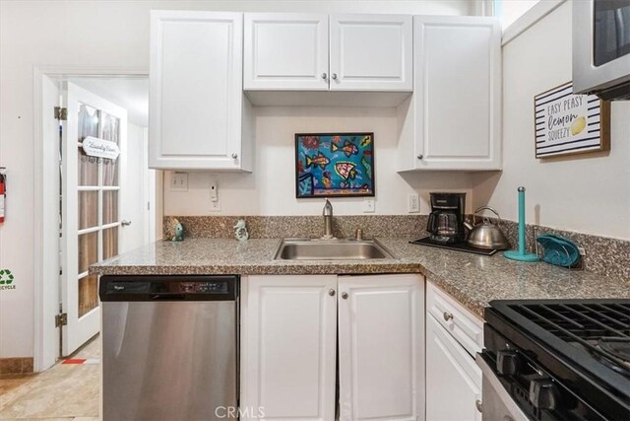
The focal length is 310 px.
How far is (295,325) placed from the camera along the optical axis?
1.37 meters

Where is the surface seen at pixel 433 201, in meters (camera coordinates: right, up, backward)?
(0.70, 0.05, -1.84)

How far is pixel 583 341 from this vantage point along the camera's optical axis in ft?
2.07

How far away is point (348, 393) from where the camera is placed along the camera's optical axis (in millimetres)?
1388

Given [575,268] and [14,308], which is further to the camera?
[14,308]

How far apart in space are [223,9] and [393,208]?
5.64ft

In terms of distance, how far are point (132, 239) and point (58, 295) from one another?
1007 millimetres

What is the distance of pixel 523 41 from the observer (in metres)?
1.58

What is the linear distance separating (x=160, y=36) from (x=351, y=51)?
3.37ft

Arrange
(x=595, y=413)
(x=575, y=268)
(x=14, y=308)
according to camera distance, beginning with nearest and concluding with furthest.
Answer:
(x=595, y=413) < (x=575, y=268) < (x=14, y=308)

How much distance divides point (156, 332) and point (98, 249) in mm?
1664

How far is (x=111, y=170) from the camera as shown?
9.03 ft

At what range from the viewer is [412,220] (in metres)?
2.06

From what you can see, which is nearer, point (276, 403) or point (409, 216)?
point (276, 403)

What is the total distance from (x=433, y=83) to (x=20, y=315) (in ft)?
9.58

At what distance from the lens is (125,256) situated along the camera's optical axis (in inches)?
58.0

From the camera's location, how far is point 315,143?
204 cm

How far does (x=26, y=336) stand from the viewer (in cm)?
201

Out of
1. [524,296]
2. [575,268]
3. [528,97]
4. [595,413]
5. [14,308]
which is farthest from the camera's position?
[14,308]

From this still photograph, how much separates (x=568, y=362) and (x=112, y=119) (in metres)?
3.32

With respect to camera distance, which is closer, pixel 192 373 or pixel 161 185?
pixel 192 373

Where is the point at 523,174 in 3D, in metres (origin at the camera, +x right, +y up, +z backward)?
(1.06, 0.19, -1.59)

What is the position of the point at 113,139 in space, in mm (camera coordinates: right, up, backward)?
(-1792, 631, -2771)
